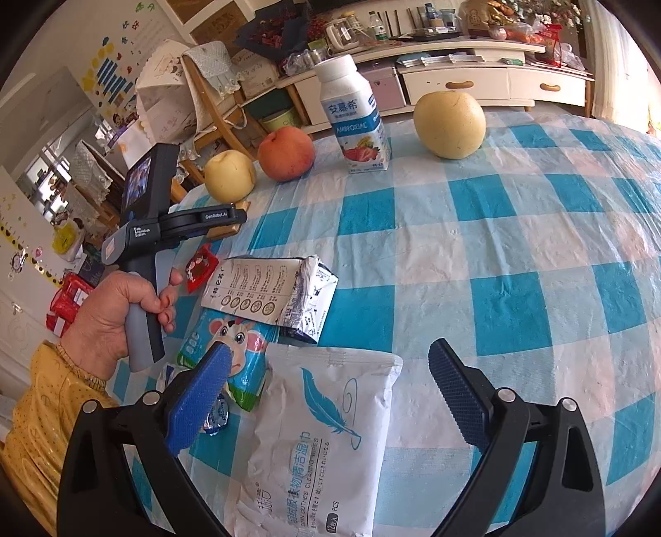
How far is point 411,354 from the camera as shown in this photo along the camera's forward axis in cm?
15.3

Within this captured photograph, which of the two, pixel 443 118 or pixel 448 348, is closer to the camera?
pixel 448 348

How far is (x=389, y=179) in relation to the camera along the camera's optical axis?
0.836ft

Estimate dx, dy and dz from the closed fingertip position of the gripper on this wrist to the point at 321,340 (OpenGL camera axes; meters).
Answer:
(-0.009, -0.013, -0.055)

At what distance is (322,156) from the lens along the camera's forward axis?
33.9cm

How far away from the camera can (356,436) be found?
12.4cm

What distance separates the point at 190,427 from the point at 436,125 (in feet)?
0.947

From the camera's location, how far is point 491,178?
20.2cm

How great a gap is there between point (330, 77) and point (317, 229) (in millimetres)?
157

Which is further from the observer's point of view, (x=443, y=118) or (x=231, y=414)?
(x=443, y=118)

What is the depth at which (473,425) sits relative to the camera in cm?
6.4

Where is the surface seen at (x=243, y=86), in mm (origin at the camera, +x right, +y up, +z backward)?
(-548, 1158, -1193)

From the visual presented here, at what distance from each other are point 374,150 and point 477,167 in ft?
0.369

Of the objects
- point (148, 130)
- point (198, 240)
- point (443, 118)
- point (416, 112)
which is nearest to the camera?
point (443, 118)

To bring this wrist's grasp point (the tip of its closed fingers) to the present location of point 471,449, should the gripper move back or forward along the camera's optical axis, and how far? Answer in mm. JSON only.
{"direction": "back", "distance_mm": 25}

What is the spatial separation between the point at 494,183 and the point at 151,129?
5.117 ft

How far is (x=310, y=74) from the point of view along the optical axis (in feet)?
3.275

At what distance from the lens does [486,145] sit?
9.06 inches

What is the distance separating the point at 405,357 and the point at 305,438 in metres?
0.082

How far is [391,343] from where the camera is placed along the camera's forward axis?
0.163m

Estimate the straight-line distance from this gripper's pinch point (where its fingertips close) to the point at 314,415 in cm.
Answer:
5.4

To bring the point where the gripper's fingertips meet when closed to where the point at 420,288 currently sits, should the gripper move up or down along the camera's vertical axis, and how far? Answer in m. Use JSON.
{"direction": "up", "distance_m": 0.026}

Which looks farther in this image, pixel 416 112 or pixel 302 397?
pixel 416 112

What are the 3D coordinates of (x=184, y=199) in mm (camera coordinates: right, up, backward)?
(-334, 166, -489)

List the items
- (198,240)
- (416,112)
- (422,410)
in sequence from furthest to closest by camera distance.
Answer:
(198,240), (416,112), (422,410)

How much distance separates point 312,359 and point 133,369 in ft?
0.558

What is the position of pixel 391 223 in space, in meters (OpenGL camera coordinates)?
(0.053, 0.045, -0.220)
